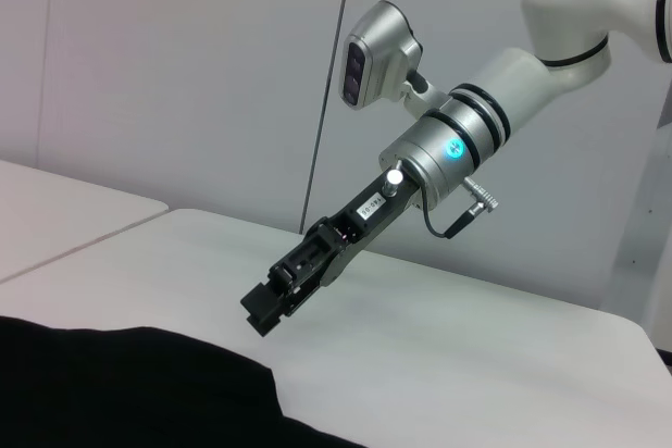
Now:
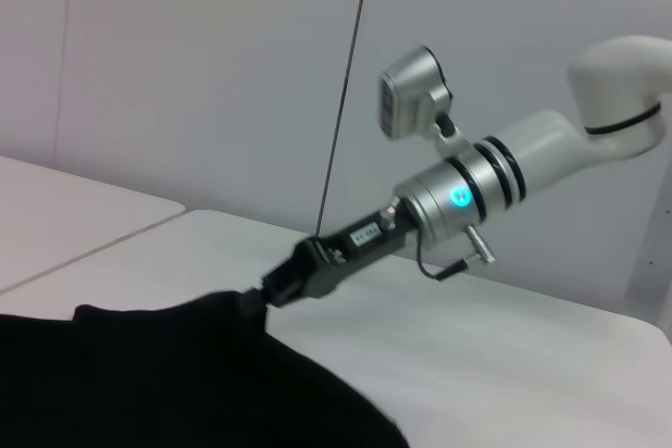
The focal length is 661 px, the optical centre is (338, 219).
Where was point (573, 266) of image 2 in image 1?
[556, 263]
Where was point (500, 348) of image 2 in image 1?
[483, 343]
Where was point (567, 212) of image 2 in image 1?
[549, 209]
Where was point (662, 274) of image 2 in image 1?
[645, 273]
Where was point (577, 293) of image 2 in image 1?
[560, 289]
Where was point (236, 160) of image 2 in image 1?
[219, 159]
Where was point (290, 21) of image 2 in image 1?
[273, 19]
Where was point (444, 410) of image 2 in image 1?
[427, 404]
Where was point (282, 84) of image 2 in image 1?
[265, 82]
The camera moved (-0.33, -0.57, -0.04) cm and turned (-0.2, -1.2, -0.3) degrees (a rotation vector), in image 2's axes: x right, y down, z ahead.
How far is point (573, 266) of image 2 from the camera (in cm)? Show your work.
In image 1: (556, 263)
Lens distortion: small
Without the rotation = (556, 263) rotated by (0.2, 1.2, 0.3) degrees = (571, 262)
Parallax in y = 262 − 266 = -4 px, too small to triangulate
Depth by eye ≈ 82.8 cm
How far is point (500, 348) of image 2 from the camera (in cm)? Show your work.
In image 1: (483, 343)
Lens distortion: small
Without the rotation = (483, 343) rotated by (0.2, 1.2, 0.3) degrees = (497, 342)
Parallax in y = 342 − 348 = -6 px, too small to triangulate
Depth by eye ≈ 62.1 cm
